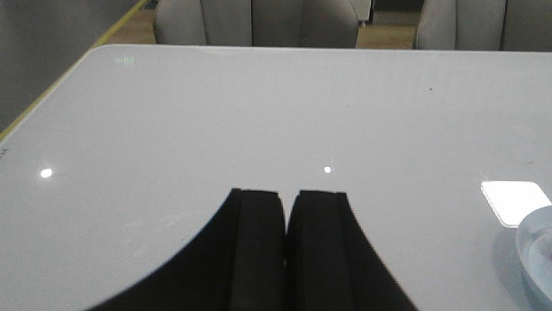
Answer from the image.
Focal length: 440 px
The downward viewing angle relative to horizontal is 34°.
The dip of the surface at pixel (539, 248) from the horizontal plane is 1°.
